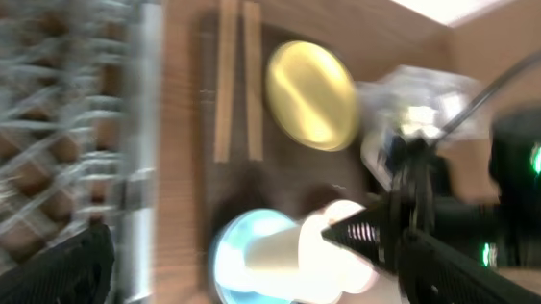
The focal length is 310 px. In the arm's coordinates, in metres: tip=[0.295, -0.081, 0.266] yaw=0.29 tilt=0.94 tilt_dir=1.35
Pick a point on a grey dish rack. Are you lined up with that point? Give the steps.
Grey dish rack: pixel (54, 19)
Going straight down, the gripper lands at: (101, 236)
Error right in the picture ≈ -0.082 m
Error up in the picture ≈ 0.213 m
Picture right, in the arm's axes = (cos(yaw), sin(yaw)) = (cos(0.29), sin(0.29)) = (0.958, 0.286)
Picture up, in the arm's axes = (-sin(yaw), cos(yaw)) = (-0.286, 0.958)
Move = error right * picture right + error up * picture up = -0.082 * (0.958, 0.286) + 0.213 * (-0.286, 0.958) = (-0.139, 0.181) m
Goal = tip + move = (0.295, -0.081) + (-0.139, 0.181) = (0.156, 0.100) m
Distance to move = sqrt((-0.139)^2 + 0.181^2) = 0.228 m
Lined up (within 0.02 m)? 0.228 >= 0.02, so no
